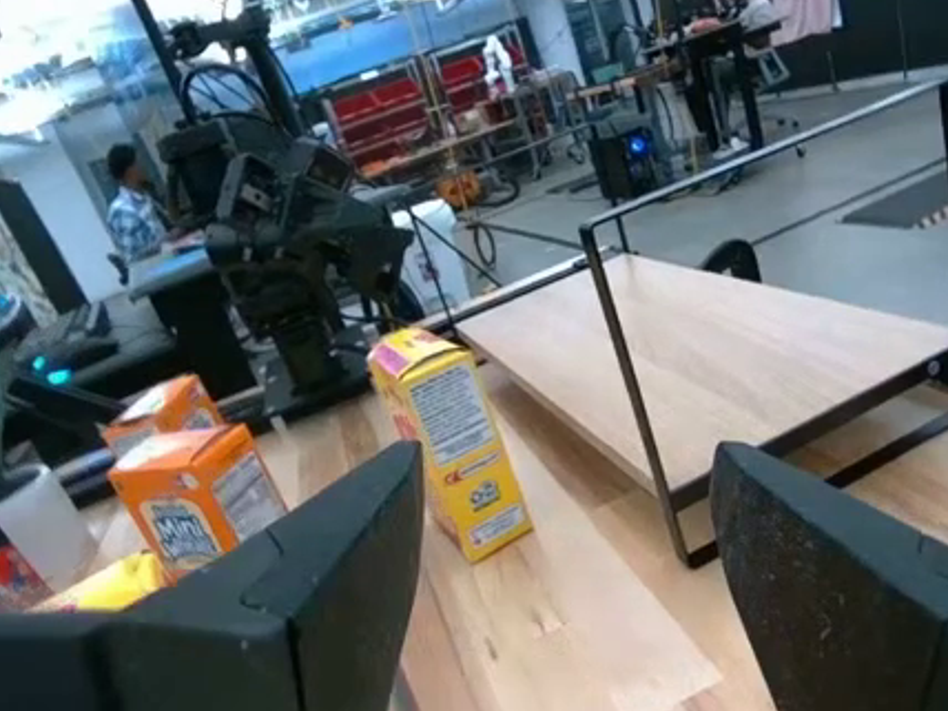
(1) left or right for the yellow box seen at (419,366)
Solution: left
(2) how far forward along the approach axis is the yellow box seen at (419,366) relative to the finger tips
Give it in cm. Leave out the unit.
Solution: 26.5
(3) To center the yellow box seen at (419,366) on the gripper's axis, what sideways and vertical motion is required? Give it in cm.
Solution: 5.7 left, 8.6 down
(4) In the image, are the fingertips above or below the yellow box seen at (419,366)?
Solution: below
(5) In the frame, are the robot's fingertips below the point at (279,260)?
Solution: yes
